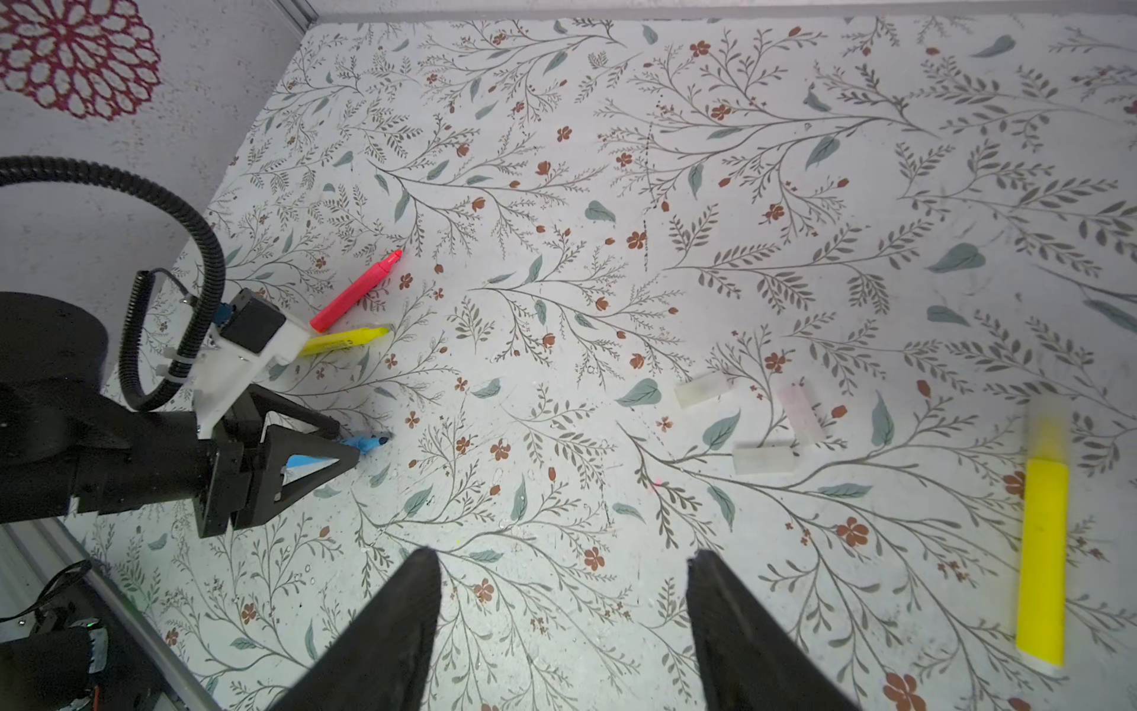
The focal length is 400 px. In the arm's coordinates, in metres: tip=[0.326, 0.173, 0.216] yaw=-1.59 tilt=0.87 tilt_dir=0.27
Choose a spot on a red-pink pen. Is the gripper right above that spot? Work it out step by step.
Red-pink pen: pixel (356, 288)
Where the gripper would land: (654, 525)
Offset right in the image ≈ -0.283 m
Offset up in the image ≈ 0.209 m
Image right, in the arm's axes = (cos(yaw), sin(yaw)) = (cos(-1.59), sin(-1.59)) = (-0.019, -1.000)
Image up, in the arm's axes = (-sin(yaw), cos(yaw)) = (1.000, -0.019)
Move = offset right × image right + offset up × image up = -0.283 × (-0.019, -1.000) + 0.209 × (1.000, -0.019) = (0.214, 0.279) m
Goal = tip + move = (0.326, 0.173) + (0.214, 0.279) = (0.540, 0.452) m
Distance to move = √(0.214² + 0.279²) = 0.352 m
Lined up (within 0.02 m)? 0.352 ≥ 0.02, so no
